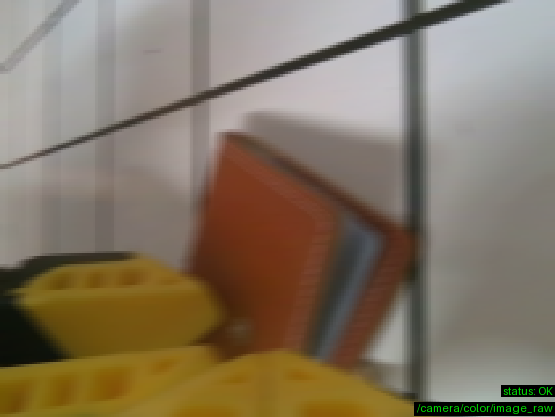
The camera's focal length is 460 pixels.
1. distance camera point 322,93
~14.5 centimeters
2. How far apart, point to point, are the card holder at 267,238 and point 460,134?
~5.6 centimeters
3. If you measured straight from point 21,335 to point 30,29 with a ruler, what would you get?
~33.8 centimeters
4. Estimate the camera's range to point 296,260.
~11.7 centimeters
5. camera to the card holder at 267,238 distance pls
~12.9 centimeters
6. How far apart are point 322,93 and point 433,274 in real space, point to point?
~6.5 centimeters
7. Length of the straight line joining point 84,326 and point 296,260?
~7.7 centimeters
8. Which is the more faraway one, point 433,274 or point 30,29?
Point 30,29
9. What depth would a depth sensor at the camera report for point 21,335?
~14.3 centimeters
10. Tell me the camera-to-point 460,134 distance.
~11.3 centimeters
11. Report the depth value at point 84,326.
~14.5 centimeters
